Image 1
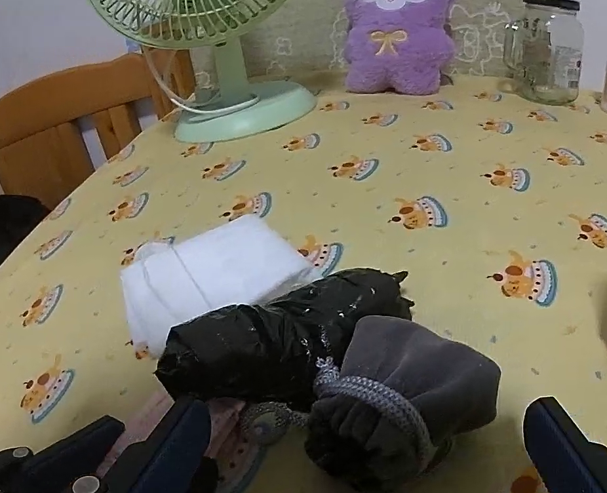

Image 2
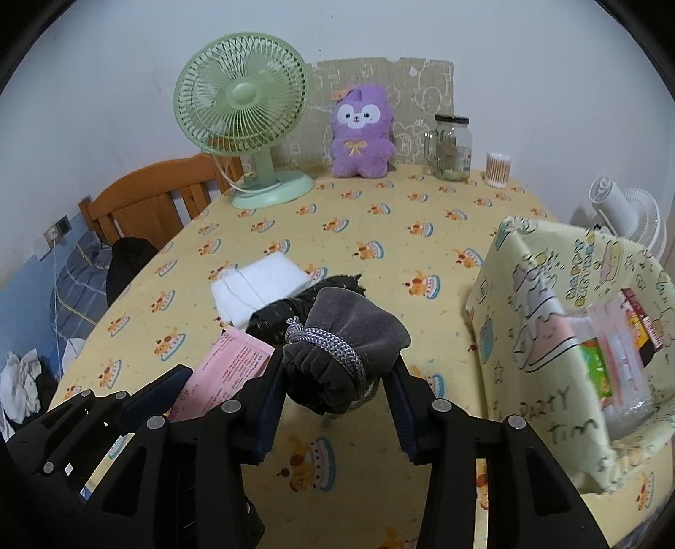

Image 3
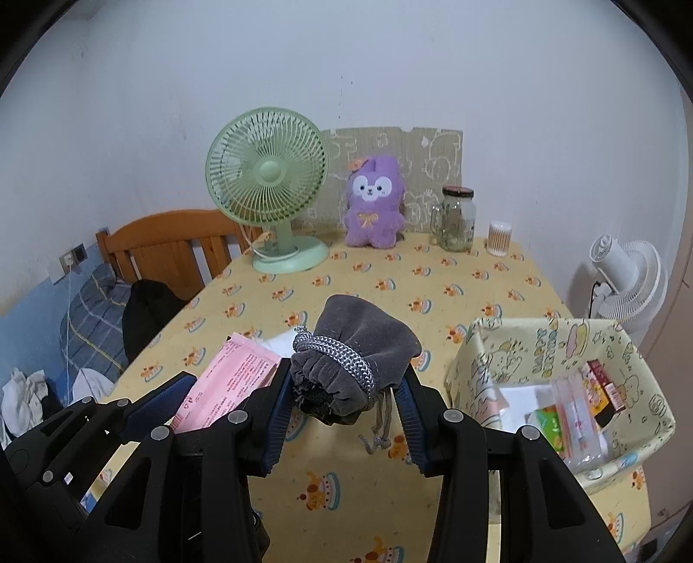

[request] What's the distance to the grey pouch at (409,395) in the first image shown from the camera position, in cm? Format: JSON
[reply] {"value_cm": 10.4}
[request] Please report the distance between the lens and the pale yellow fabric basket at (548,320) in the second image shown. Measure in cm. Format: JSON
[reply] {"value_cm": 8.1}
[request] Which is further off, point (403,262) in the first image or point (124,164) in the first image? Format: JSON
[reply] {"value": "point (124,164) in the first image"}
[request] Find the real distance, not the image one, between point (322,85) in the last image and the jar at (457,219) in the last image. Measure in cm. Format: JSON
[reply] {"value_cm": 46.2}
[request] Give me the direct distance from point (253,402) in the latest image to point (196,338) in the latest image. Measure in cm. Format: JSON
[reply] {"value_cm": 34.4}
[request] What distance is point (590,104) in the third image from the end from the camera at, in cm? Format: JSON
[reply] {"value_cm": 41.4}
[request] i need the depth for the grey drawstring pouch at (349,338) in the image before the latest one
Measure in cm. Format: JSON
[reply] {"value_cm": 10.1}
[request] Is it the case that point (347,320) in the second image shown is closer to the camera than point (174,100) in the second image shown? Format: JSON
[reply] {"value": true}
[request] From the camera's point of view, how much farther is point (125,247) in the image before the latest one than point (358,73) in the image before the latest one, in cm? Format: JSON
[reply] {"value_cm": 17.3}
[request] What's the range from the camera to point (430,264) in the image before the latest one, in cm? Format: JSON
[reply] {"value_cm": 26.7}
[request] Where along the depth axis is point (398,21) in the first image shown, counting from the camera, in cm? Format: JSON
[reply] {"value_cm": 41.6}
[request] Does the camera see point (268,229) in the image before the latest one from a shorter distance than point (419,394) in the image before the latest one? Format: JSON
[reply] {"value": false}
